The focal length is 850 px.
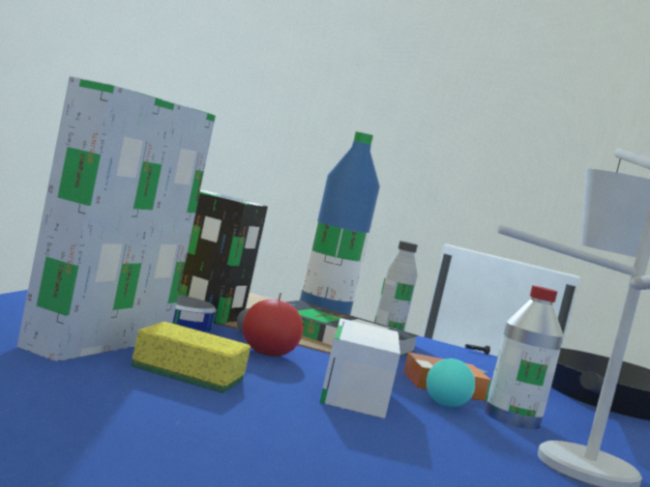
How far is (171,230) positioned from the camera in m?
0.968

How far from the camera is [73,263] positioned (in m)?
0.819

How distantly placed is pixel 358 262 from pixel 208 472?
766 millimetres

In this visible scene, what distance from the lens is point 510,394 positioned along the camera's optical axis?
993 millimetres

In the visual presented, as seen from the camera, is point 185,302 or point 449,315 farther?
point 449,315

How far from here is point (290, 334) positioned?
1034mm

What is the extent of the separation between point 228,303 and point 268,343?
16.9cm

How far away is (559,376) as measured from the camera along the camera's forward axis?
1.239 meters

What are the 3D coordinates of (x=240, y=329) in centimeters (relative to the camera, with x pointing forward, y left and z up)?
(113.2, 11.3, -11.5)

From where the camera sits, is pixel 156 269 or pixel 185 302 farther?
pixel 185 302

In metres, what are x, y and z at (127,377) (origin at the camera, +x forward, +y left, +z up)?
(0.830, 0.195, -0.132)

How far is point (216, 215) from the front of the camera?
3.860 ft

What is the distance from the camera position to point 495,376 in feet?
3.328

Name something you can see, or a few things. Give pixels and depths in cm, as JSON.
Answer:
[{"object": "ball", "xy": [451, 383], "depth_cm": 98.3}, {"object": "box", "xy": [222, 253], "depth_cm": 117.0}, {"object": "bottle", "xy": [398, 288], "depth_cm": 135.6}]

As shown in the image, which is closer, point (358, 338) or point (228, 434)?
point (228, 434)

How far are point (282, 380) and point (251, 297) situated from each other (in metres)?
0.509

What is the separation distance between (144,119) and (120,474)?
40.2cm

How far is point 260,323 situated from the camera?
102.9 cm
